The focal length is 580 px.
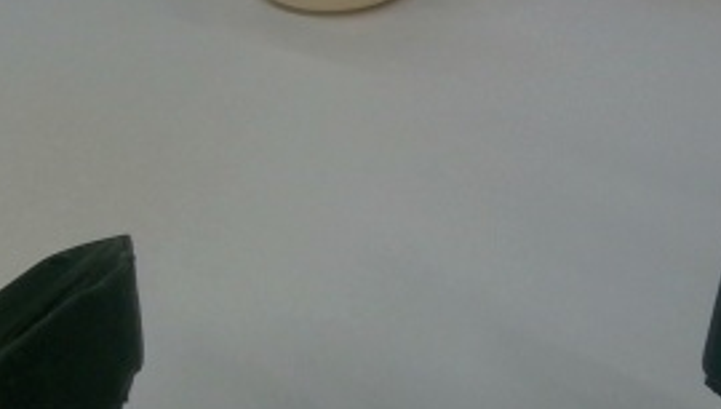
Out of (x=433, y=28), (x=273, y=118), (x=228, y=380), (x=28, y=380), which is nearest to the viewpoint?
(x=28, y=380)

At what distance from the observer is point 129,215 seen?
214 mm

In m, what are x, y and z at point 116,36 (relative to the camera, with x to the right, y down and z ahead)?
(-0.135, -0.093, 0.325)

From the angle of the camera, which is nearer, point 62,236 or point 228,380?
point 228,380

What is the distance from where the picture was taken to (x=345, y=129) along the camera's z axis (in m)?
0.25

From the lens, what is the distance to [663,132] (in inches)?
9.55

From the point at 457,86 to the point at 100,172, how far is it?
0.16 m

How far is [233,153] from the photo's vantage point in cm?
23.9

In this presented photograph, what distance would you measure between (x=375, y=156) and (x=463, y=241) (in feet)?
0.19

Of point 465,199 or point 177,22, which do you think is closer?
point 465,199

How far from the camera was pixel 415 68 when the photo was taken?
28.7 centimetres

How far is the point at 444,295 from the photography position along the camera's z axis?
7.16 inches

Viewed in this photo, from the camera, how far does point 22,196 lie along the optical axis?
22.4cm

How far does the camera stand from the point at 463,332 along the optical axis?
0.17 m

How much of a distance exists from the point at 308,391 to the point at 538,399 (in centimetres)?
6.3

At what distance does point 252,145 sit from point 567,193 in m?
0.13

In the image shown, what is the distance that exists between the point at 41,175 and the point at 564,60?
0.24 metres

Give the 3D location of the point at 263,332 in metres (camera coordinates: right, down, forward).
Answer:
(-0.029, 0.039, 0.173)

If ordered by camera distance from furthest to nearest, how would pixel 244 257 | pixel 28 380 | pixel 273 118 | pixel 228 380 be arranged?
1. pixel 273 118
2. pixel 244 257
3. pixel 228 380
4. pixel 28 380

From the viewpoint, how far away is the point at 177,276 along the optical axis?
0.19 metres

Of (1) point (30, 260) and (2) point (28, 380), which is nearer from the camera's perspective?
(2) point (28, 380)

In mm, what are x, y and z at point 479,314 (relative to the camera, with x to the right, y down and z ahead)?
(36, 34, 176)

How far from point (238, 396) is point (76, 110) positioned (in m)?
0.18
